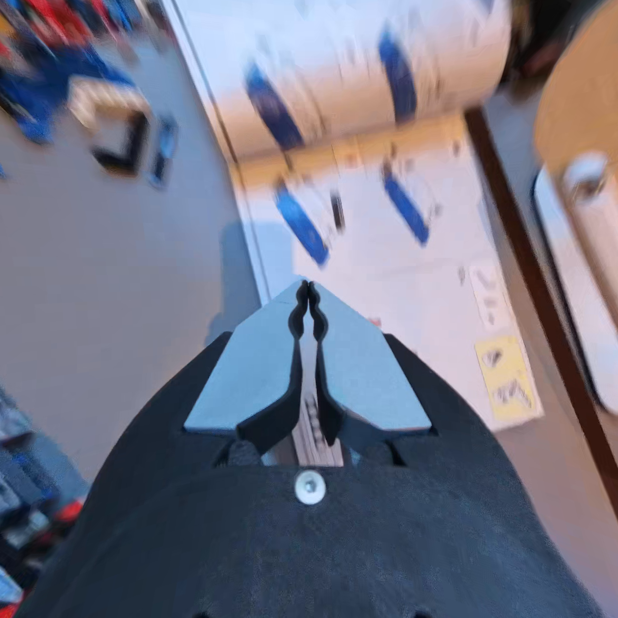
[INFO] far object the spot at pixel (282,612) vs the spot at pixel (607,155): the spot at pixel (607,155)
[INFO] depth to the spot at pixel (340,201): 19.1 centimeters
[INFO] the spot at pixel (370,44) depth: 15.3 centimeters
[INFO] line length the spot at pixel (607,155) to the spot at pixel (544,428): 19.8 centimeters
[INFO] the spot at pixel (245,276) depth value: 18.1 centimeters
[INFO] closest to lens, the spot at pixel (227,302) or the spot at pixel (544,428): the spot at pixel (227,302)
